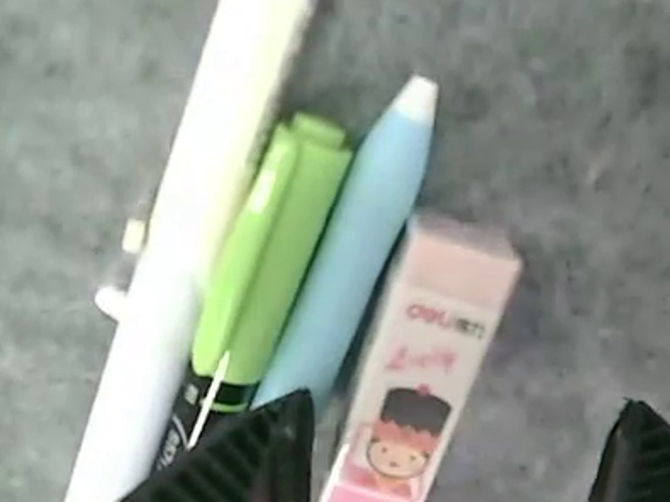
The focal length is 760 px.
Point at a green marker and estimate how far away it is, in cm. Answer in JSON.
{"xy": [268, 250], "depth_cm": 12.1}
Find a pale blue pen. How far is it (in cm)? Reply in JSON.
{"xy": [377, 199], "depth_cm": 12.1}
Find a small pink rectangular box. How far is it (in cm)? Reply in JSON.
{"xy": [452, 275], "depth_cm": 11.8}
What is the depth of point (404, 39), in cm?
12.7
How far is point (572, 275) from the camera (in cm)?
13.8
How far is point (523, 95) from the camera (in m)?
0.130
